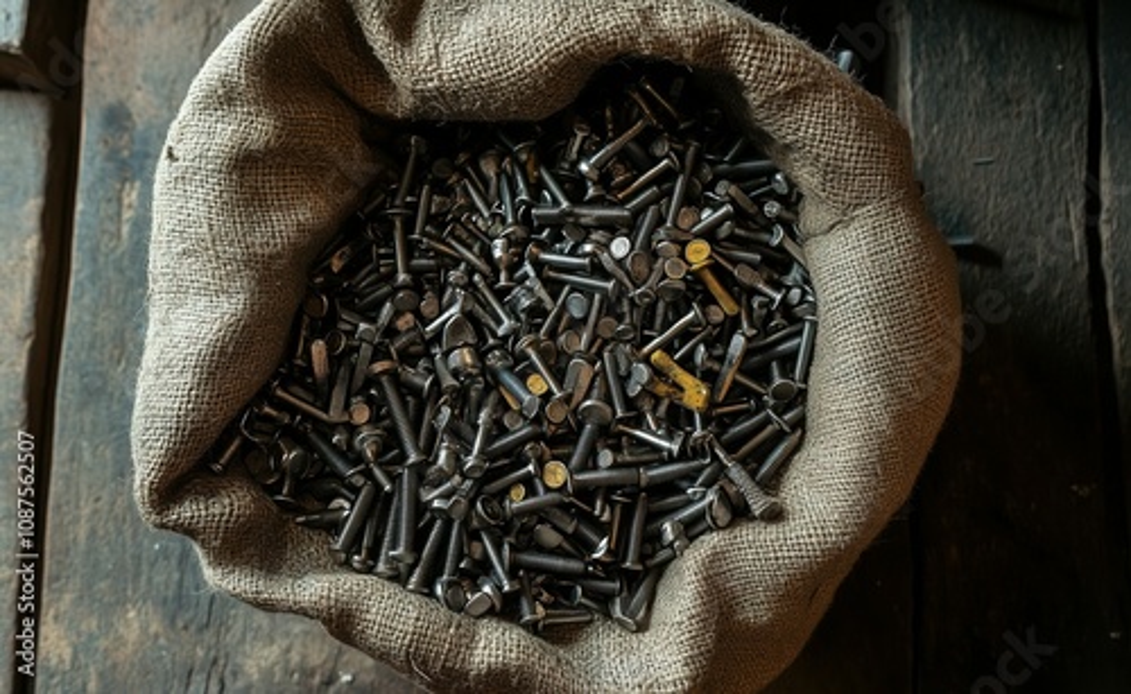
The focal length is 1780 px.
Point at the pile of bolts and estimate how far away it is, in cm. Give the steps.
Position in the image: (548, 356)
Opposite edges: (331, 536), (774, 170)
Apparent span = √((774 − 331)² + (536 − 170)²) = 575 px
True span ≈ 29.1 cm
Distance = focal length × true span / apparent span = 1780 × 29.1 / 575 = 90.1 cm
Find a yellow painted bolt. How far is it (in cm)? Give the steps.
Position in the image: (706, 276)
Opposite edges: (688, 243), (734, 315)
Apparent span = √((734 − 688)² + (315 − 243)²) = 85 px
True span ≈ 4.3 cm
Distance = focal length × true span / apparent span = 1780 × 4.3 / 85 = 90.0 cm
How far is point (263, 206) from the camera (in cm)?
86.2
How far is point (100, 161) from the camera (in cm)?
98.1
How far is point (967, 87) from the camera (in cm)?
97.7
